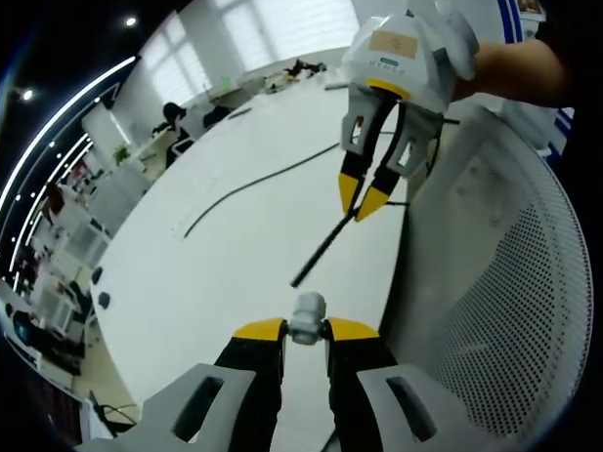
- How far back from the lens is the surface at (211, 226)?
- 48.7 cm
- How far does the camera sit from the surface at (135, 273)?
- 48.2 cm
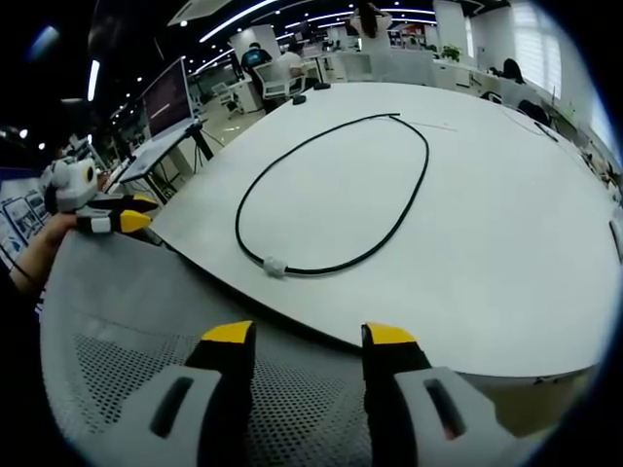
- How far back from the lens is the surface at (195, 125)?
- 48.7 cm
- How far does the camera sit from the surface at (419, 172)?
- 32.9 cm
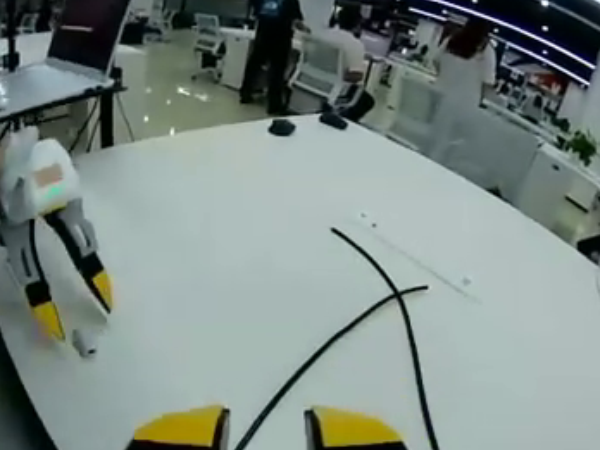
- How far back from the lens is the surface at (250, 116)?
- 345.9 cm
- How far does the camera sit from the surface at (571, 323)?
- 54.6 cm
